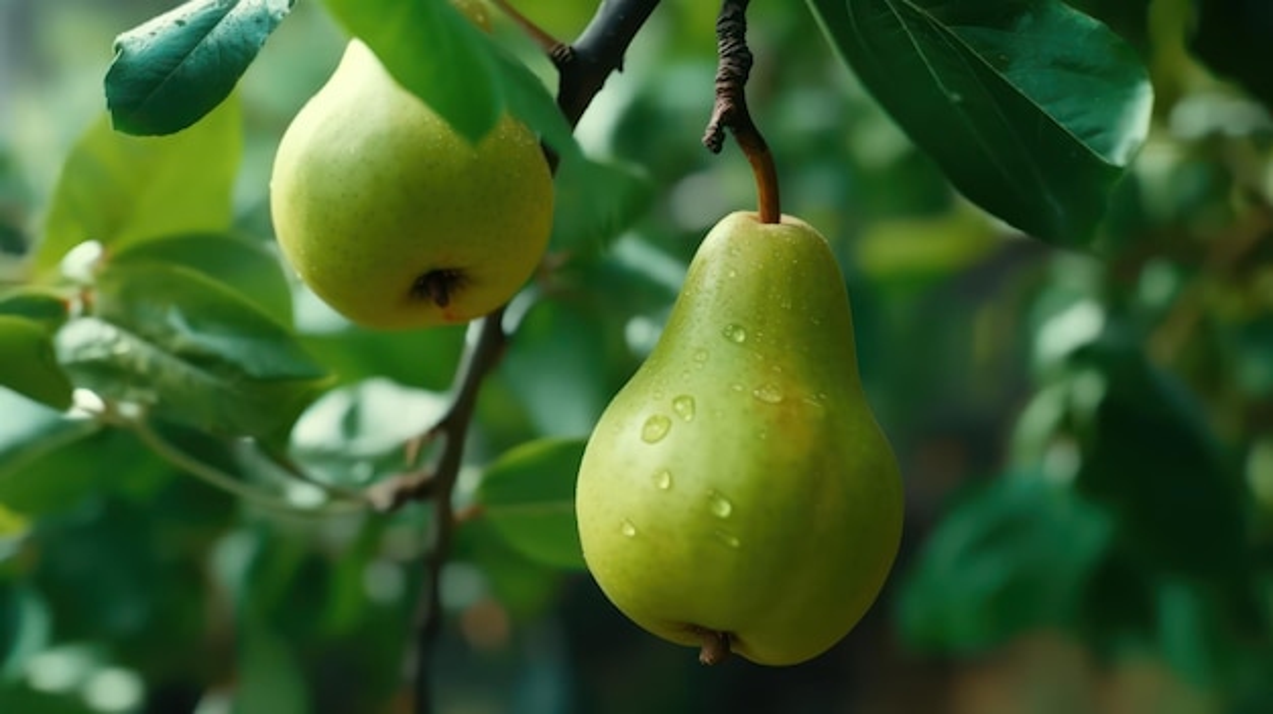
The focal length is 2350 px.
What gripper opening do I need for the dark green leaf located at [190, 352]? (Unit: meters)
0.037 m
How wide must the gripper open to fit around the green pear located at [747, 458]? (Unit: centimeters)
6.6 cm
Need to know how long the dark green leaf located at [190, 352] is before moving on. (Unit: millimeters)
63 mm
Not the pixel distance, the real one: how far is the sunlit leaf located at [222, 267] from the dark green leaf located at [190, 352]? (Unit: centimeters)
5.7 cm
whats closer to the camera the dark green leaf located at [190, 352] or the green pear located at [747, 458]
the green pear
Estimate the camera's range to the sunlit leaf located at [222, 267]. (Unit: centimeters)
64.9 cm
